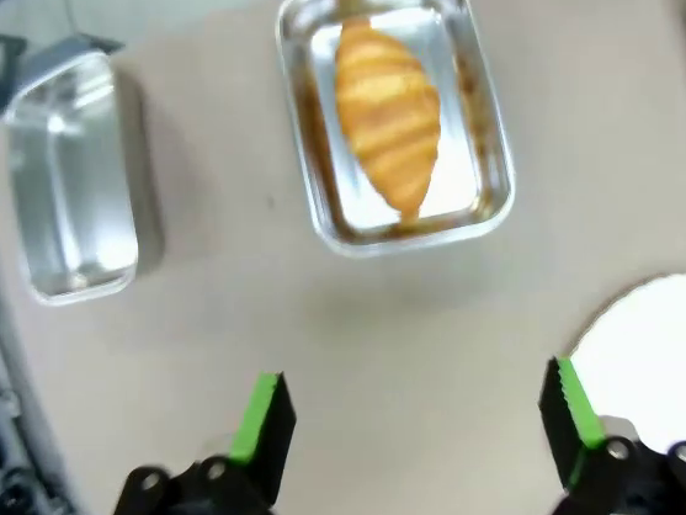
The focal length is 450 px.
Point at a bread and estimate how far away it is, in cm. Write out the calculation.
Position in the image: (386, 116)
Opposite edges: (341, 123), (439, 117)
Span in pixels = sqrt((439 - 341)^2 + (123 - 117)^2) = 98 px
Actual span: about 6.5 cm
Distance from the camera = focal length * actual span / span in pixels = 450 * 6.5 / 98 = 29.8 cm
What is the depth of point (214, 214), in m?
0.33
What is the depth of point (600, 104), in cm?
31.1
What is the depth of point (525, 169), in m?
0.32
